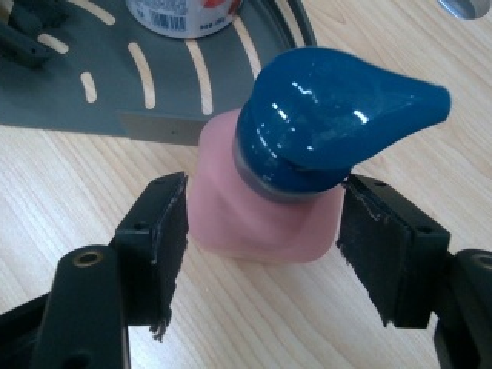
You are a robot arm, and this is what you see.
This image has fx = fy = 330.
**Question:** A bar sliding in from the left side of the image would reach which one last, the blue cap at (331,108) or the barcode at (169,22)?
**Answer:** the blue cap

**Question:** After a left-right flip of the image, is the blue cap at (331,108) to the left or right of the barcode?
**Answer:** left

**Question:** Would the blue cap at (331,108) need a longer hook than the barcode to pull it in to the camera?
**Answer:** no

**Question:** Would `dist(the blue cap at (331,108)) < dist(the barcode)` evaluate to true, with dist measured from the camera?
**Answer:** yes

